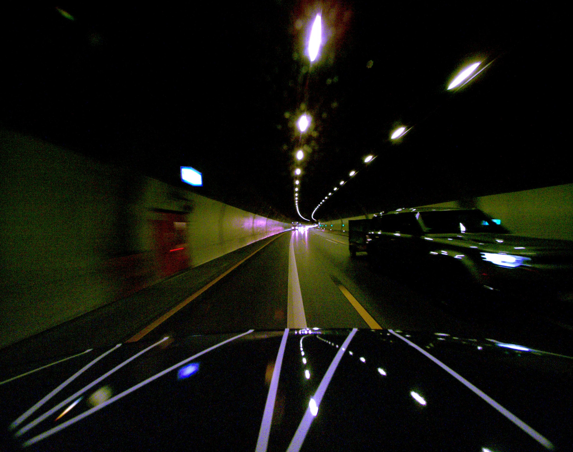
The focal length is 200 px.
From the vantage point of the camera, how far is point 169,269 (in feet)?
21.8

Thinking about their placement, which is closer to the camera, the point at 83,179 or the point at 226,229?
the point at 83,179

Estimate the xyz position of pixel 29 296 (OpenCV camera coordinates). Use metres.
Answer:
(-3.97, 1.05, 3.10)

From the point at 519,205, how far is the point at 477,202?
244 centimetres

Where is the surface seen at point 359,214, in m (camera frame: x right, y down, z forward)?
(13.38, -2.55, 37.31)

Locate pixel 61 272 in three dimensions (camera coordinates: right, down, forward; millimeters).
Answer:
(-4014, 783, 3567)

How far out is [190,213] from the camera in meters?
8.16

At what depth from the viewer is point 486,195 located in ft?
41.6

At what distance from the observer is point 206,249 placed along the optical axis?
961 centimetres

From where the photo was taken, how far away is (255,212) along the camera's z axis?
21.3 meters

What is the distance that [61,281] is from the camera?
3.55 metres

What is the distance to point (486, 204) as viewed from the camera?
509 inches

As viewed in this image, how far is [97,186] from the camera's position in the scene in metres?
4.15

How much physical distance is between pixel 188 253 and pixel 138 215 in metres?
2.79

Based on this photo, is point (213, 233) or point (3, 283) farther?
point (213, 233)

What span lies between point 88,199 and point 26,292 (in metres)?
1.81

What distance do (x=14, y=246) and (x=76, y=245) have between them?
2.84 ft

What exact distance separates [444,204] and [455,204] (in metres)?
1.15

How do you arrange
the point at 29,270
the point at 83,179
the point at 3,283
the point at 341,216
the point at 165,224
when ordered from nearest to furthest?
the point at 3,283, the point at 29,270, the point at 83,179, the point at 165,224, the point at 341,216

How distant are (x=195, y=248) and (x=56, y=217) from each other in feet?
17.0

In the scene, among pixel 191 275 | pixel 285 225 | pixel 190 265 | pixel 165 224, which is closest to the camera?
pixel 165 224

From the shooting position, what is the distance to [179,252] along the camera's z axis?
24.1 ft

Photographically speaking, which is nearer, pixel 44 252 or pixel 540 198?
pixel 44 252
